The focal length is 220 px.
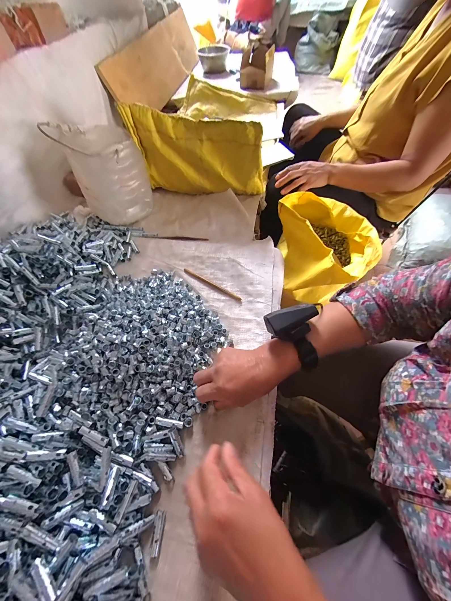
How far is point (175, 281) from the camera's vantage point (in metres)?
0.47

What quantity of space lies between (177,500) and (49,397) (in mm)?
223

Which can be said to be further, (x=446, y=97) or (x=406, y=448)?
(x=446, y=97)

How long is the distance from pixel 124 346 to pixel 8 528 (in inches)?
8.22

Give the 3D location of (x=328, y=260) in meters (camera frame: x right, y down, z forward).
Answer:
(0.217, -0.084, 0.471)

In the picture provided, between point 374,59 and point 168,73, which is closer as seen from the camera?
point 168,73

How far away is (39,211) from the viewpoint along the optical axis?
1.882 feet

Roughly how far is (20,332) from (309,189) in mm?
756

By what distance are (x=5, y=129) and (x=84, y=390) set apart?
541mm

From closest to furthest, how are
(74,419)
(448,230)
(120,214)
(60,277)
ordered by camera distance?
(74,419) → (60,277) → (120,214) → (448,230)

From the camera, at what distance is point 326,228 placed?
2.421 feet

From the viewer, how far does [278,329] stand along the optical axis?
0.30m

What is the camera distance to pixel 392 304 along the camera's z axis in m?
0.31

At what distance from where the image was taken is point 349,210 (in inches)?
24.64

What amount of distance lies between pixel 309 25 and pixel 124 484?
2.64 metres

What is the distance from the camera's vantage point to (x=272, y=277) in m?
0.46

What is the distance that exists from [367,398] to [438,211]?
3.603 ft

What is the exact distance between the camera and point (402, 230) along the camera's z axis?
1137mm

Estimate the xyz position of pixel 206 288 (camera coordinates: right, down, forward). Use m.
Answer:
(-0.040, -0.024, 0.459)

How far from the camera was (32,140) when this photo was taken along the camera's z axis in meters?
0.49

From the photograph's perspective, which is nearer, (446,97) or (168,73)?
(446,97)

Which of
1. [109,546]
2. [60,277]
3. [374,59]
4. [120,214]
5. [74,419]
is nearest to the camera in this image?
[109,546]

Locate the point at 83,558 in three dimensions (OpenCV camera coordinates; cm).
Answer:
(-14.6, 26.6, 23.0)
